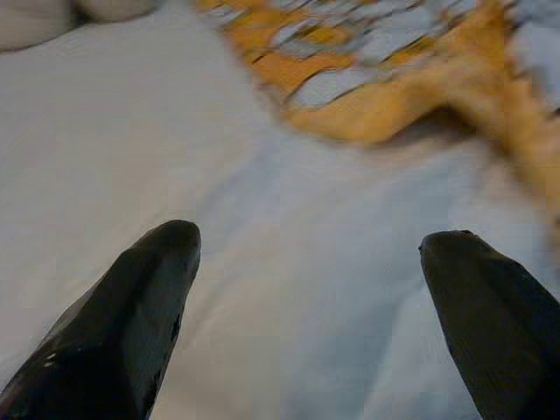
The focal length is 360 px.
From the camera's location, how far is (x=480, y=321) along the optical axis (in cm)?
7.3

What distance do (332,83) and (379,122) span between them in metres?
0.166

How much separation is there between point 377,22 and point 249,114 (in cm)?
37.1

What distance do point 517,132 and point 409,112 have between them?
88 millimetres

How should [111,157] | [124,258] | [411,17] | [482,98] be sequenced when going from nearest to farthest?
1. [124,258]
2. [482,98]
3. [111,157]
4. [411,17]

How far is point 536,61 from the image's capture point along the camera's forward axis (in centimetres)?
29.0

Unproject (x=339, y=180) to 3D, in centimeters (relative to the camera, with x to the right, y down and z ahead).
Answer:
(5.2, -2.7, 33.1)

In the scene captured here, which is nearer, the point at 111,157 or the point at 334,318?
the point at 334,318

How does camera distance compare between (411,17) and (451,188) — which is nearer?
(451,188)

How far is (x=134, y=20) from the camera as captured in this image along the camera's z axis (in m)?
0.958

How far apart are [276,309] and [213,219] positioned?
0.363 feet

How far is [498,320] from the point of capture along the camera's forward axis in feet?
0.221

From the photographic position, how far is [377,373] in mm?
228

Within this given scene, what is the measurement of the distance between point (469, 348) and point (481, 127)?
287 millimetres

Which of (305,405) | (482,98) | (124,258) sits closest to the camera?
(124,258)

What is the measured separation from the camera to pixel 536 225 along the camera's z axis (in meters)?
0.271

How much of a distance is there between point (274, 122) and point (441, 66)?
196 mm

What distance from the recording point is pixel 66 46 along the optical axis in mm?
878

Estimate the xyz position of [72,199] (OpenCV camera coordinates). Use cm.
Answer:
(-23.2, -1.2, 38.6)

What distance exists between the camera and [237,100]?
0.503 m

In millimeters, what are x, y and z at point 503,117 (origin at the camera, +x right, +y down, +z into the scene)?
(183, -77, 292)

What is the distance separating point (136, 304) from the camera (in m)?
0.063

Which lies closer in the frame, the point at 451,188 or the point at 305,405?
the point at 305,405
